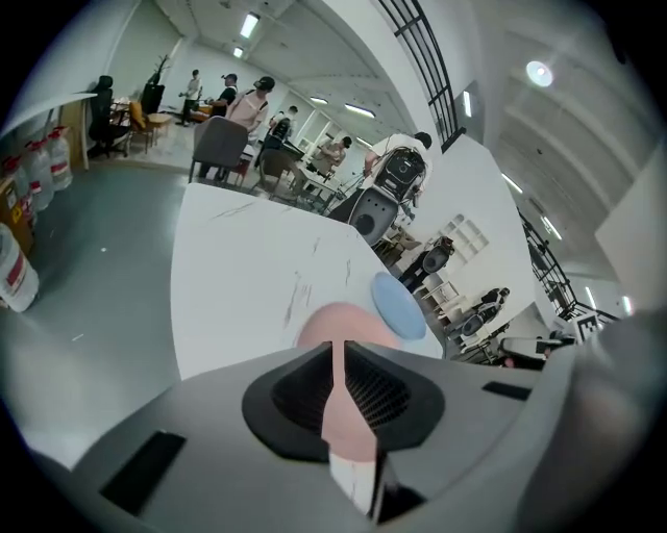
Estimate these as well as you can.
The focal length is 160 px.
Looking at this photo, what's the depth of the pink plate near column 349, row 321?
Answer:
The depth is 29.4 cm.
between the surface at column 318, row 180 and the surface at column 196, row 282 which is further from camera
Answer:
The surface at column 318, row 180, it's more distant.
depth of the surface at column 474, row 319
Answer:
Estimated at 250.5 cm.
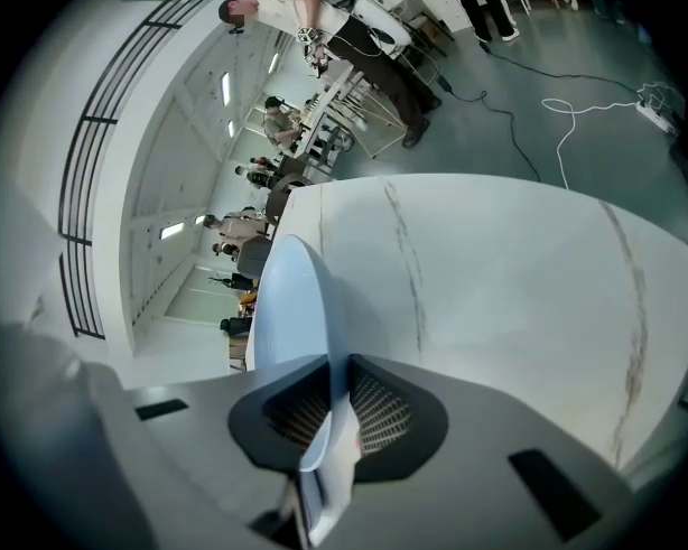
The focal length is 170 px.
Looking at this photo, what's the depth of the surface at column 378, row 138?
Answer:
The depth is 140.6 cm.
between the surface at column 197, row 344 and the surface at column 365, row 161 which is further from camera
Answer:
The surface at column 197, row 344, it's more distant.
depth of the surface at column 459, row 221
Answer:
Estimated at 10.5 cm.
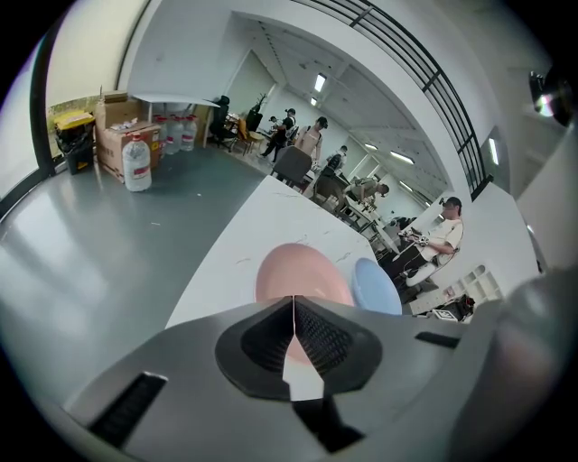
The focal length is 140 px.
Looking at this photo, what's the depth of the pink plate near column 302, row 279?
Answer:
The depth is 31.2 cm.
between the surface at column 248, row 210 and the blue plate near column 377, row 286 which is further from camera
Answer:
The blue plate near column 377, row 286, it's more distant.
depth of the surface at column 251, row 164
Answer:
Estimated at 296.4 cm.
